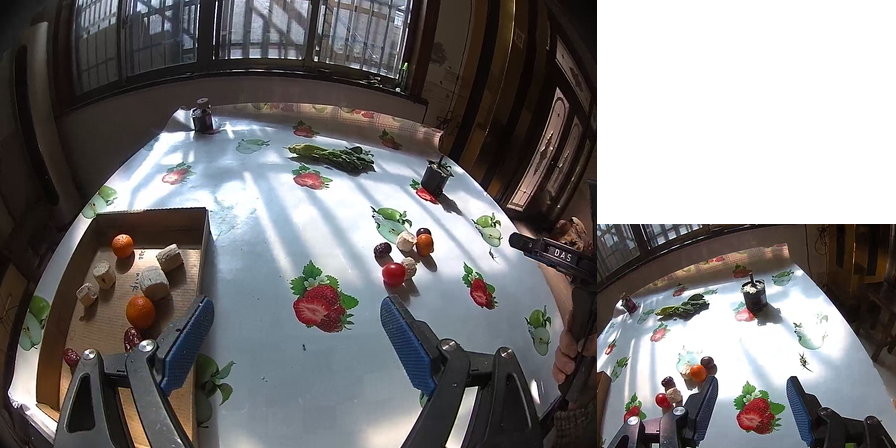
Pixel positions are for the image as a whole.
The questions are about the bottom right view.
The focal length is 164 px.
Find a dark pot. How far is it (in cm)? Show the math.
Position in the image: (754, 298)
Opposite edges: (743, 296), (765, 292)
Span in the image = √((765 - 743)² + (296 - 292)²) = 22 px
True span ≈ 5.6 cm
Distance = focal length × true span / span in the image = 164 × 5.6 / 22 = 41.7 cm
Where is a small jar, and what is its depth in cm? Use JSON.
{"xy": [630, 304], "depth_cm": 61.5}
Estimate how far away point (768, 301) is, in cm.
43.8
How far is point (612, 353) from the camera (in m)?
0.427
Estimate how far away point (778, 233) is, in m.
1.083
